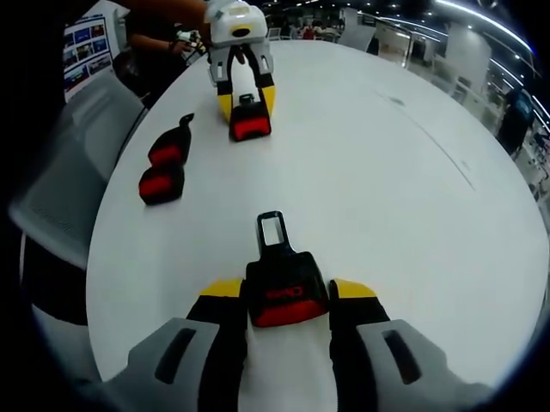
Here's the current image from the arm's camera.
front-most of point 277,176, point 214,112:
Point 277,176
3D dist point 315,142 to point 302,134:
24mm
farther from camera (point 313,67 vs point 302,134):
Point 313,67
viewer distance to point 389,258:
125mm
